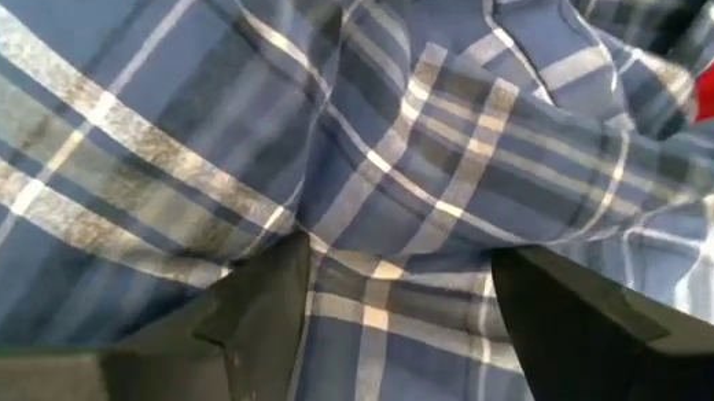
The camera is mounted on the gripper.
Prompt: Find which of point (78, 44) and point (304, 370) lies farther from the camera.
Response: point (304, 370)

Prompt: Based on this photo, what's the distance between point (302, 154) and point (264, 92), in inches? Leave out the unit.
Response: 0.5

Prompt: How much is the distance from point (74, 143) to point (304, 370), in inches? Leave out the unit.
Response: 2.5

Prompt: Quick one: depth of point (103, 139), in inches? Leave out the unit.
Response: 2.8

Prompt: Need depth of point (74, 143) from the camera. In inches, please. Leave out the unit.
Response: 2.8

